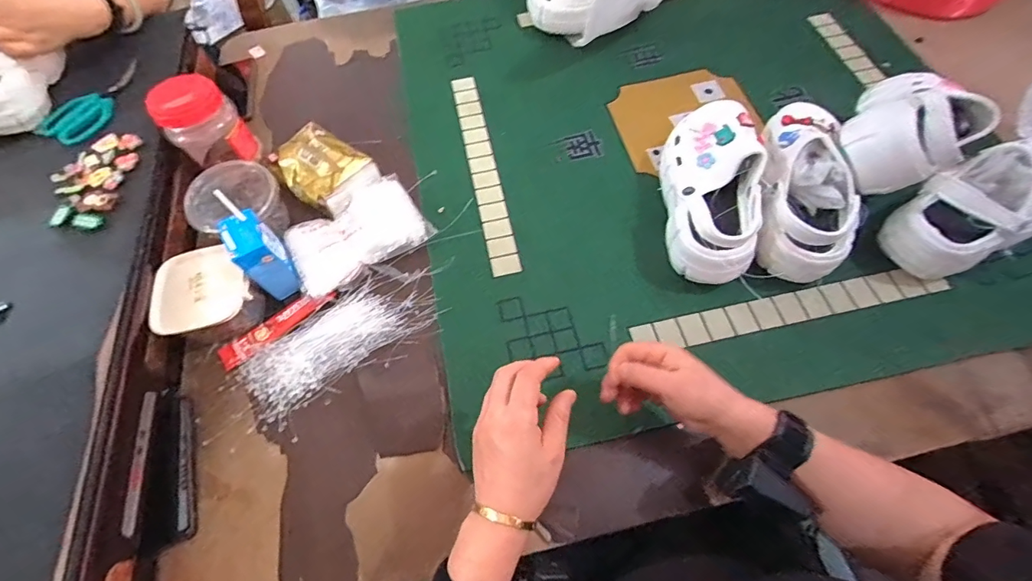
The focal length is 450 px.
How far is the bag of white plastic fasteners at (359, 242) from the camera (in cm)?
62.3
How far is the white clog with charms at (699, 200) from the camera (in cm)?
58.7
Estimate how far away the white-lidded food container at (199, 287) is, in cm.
58.2
